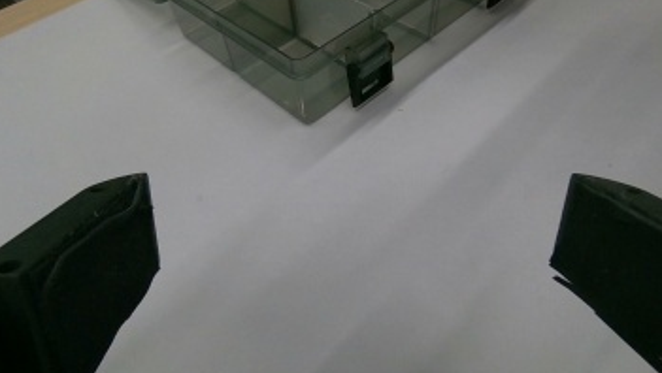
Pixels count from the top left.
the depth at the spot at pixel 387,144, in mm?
The range from the camera to the spot at pixel 387,144 is 197 mm.
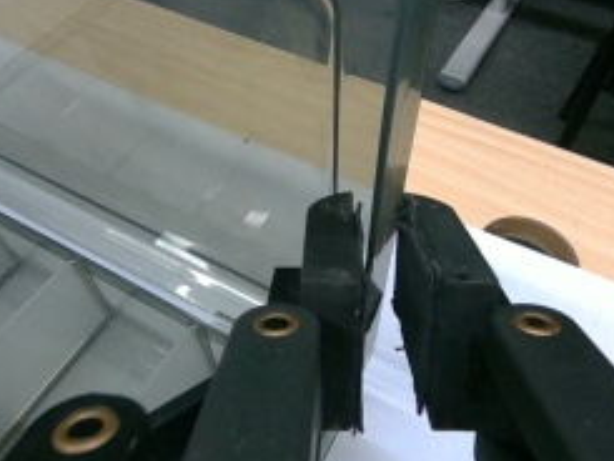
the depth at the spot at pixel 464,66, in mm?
The range from the camera to the spot at pixel 464,66 is 1311 mm.
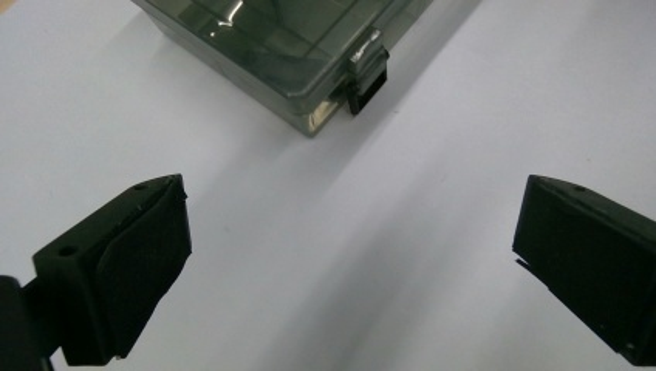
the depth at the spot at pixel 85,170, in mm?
The range from the camera to the spot at pixel 85,170 is 188 mm.
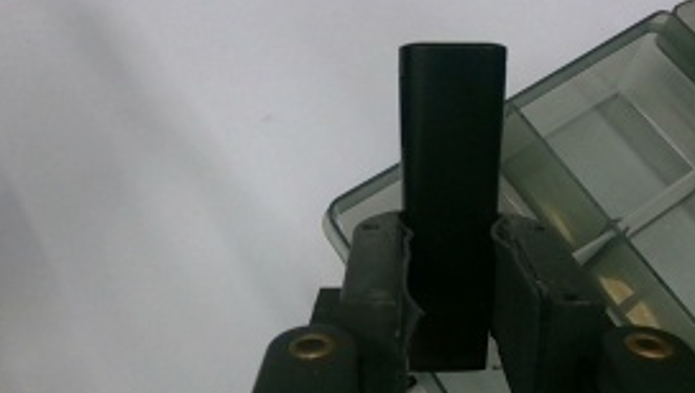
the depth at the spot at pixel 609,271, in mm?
The range from the camera to the spot at pixel 609,271 is 156 mm.
